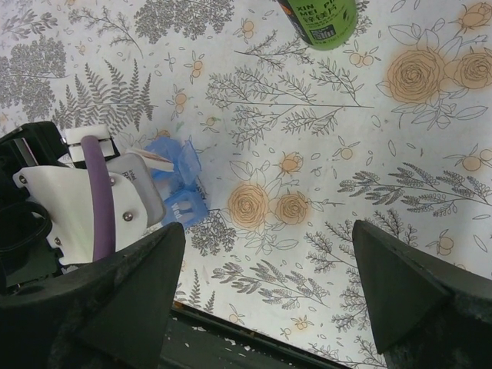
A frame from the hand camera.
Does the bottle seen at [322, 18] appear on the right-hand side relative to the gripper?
yes
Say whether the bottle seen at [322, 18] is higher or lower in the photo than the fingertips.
higher
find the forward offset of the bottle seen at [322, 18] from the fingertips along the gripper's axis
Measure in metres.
0.155
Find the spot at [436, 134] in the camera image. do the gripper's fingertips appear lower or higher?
lower
